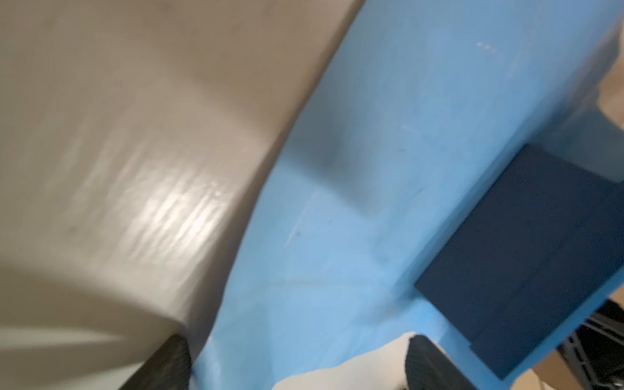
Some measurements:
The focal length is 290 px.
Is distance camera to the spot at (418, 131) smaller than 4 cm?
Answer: No.
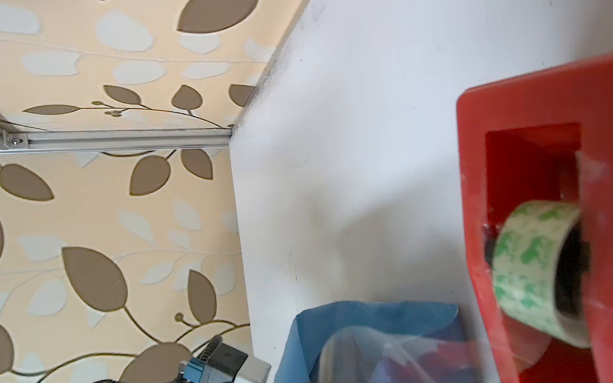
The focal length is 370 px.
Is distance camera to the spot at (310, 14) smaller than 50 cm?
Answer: Yes.
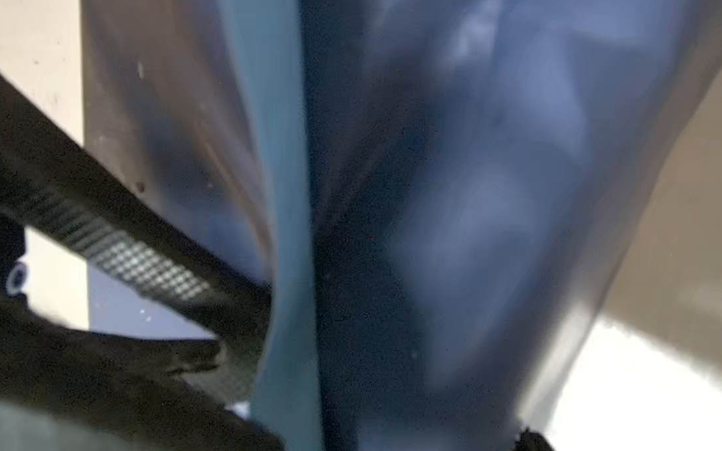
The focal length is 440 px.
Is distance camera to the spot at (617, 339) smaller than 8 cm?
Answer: No.
